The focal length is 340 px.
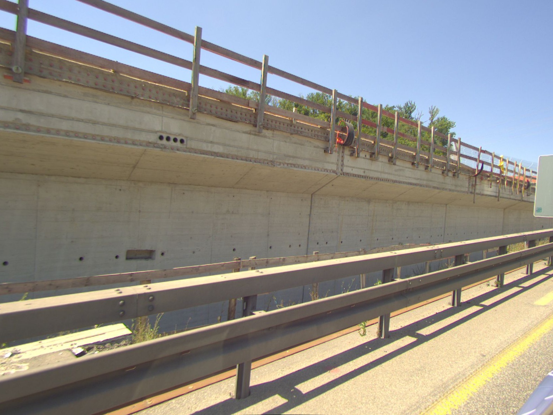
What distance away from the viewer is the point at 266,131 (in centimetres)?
800

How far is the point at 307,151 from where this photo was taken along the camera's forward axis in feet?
29.2

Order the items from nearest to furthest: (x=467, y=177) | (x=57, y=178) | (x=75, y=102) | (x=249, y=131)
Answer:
(x=75, y=102)
(x=57, y=178)
(x=249, y=131)
(x=467, y=177)

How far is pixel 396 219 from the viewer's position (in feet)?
45.6

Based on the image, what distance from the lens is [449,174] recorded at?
1439cm

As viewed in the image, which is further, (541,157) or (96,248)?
(541,157)

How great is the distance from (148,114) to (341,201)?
707 centimetres

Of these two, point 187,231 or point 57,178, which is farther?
point 187,231

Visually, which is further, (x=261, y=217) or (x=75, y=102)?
(x=261, y=217)

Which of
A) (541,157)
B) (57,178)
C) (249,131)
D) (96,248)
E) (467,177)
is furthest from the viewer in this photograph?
(467,177)

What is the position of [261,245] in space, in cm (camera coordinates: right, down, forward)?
(-41, 100, 936)

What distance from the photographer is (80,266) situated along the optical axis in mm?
6577

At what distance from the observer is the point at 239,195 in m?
8.84

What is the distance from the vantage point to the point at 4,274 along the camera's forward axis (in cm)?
587

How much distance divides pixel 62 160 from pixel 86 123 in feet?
2.93

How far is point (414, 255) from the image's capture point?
15.0 meters

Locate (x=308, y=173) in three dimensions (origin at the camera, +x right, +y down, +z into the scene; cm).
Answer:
(86, -88, 918)

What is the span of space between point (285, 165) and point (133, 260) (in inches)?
157

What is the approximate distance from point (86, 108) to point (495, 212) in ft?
78.8

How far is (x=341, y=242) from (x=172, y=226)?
5.99 m

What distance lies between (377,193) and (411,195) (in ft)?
8.18

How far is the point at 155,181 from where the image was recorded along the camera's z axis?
24.4 feet

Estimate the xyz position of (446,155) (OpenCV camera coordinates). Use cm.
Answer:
(712, -210, 1416)
